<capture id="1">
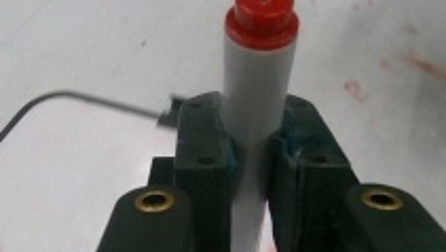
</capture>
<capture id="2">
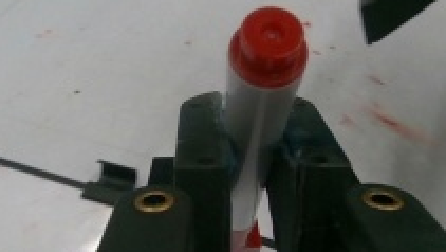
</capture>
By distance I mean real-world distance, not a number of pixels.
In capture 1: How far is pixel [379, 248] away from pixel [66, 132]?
17.5 centimetres.
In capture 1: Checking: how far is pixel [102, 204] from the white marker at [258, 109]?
11.5 centimetres.
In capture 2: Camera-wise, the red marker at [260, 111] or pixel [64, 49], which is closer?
The red marker at [260, 111].
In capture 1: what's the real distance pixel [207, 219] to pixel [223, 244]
0.6 centimetres.
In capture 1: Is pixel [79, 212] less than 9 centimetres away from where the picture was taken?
No.
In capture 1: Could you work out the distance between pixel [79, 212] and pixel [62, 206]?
0.8 centimetres.
